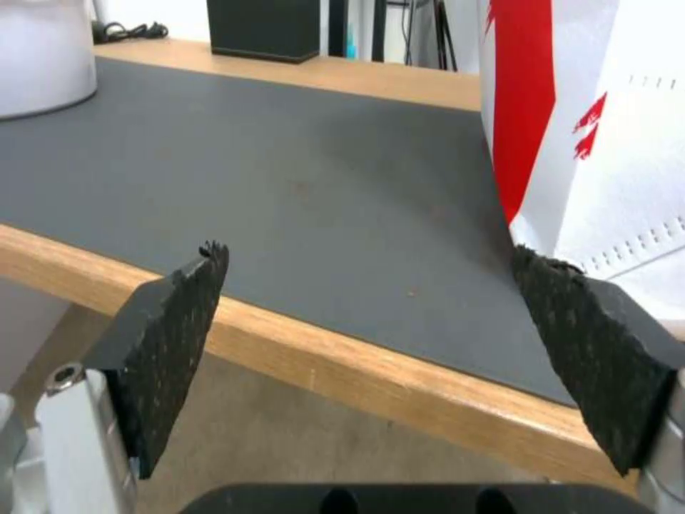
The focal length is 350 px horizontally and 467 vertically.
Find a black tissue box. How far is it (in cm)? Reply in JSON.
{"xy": [260, 29], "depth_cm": 69.1}
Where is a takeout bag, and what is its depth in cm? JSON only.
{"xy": [584, 77], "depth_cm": 17.4}
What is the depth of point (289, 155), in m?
0.381
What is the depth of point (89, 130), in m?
0.413
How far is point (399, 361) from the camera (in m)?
0.193
